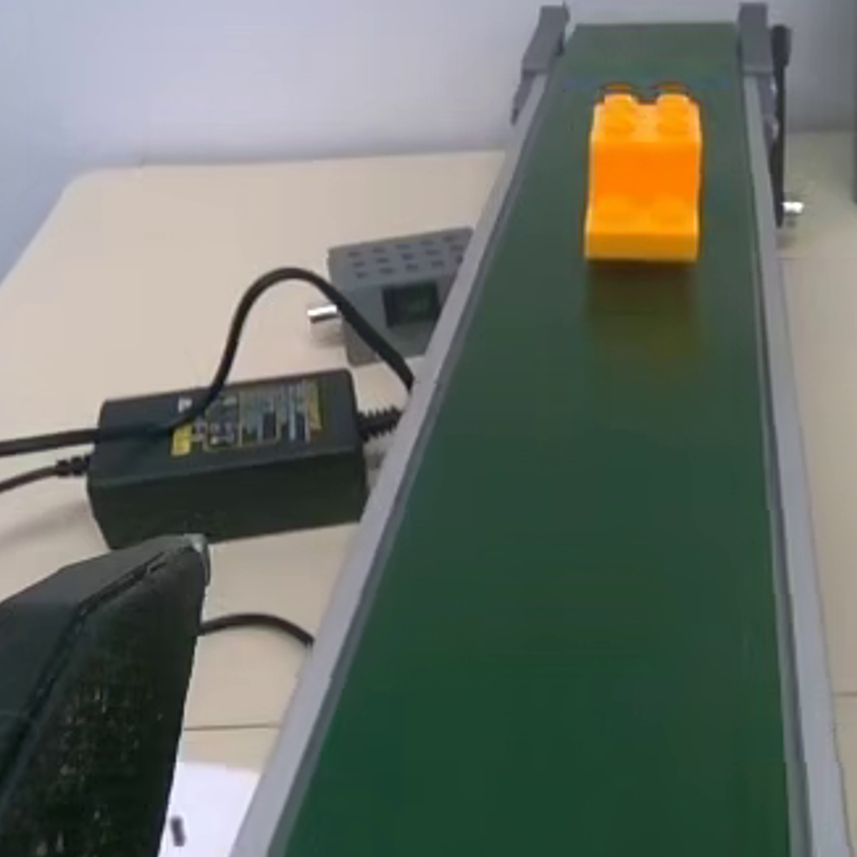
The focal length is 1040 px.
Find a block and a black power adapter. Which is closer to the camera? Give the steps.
Block: pixel (645, 145), depth ≈ 30.9 cm
Black power adapter: pixel (272, 461), depth ≈ 34.7 cm
Depths: 30.9 < 34.7
Closer to the camera: block
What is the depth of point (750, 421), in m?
0.259
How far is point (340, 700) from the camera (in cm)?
19.8
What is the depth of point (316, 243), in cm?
54.1
